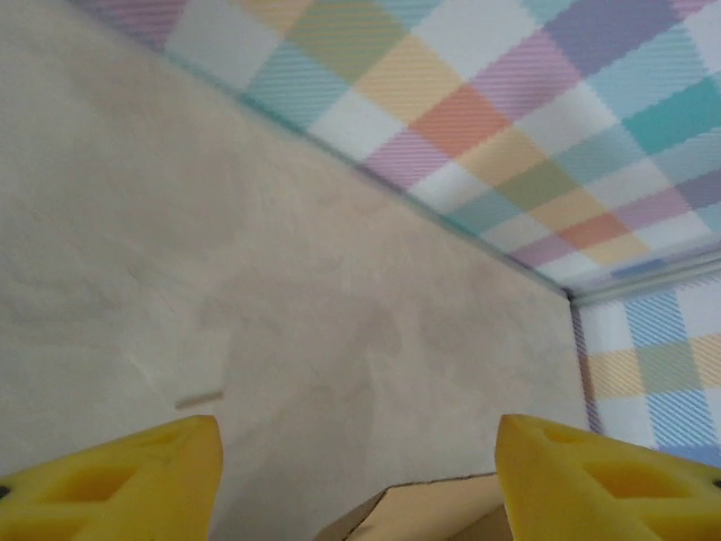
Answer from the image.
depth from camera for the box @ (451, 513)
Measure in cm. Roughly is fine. About 24 centimeters.
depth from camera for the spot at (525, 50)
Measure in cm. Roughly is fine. About 44 centimeters.
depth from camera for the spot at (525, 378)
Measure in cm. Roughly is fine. About 69 centimeters.
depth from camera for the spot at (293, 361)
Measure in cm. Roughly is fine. About 42 centimeters.
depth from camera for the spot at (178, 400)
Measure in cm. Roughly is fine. About 34 centimeters.
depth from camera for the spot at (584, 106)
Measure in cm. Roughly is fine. About 49 centimeters.
